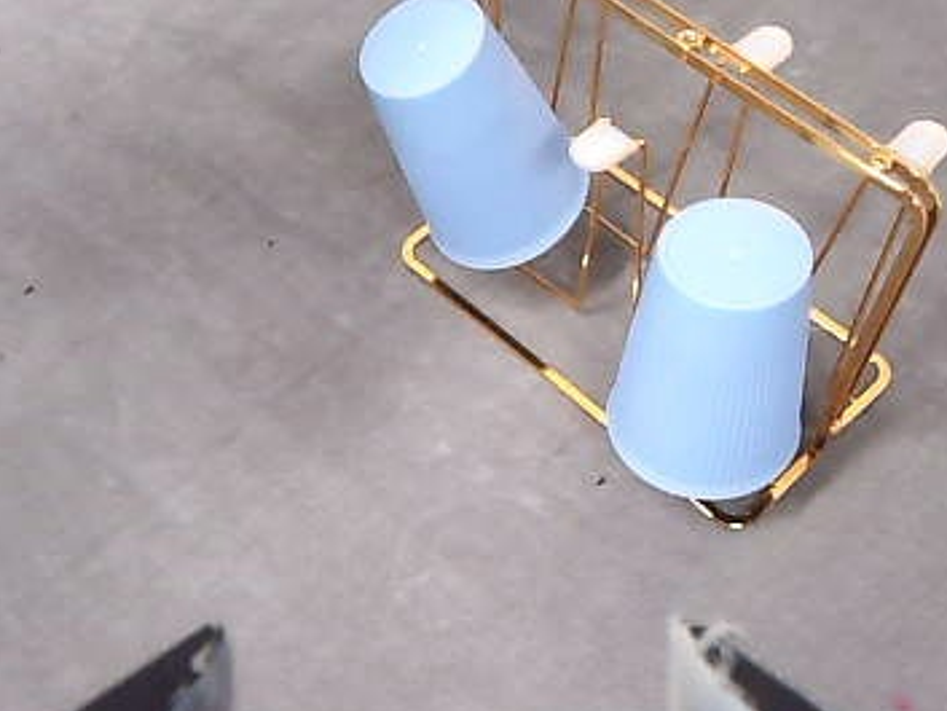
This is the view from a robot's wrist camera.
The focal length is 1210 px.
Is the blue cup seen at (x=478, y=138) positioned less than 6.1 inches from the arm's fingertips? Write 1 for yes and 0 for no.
0
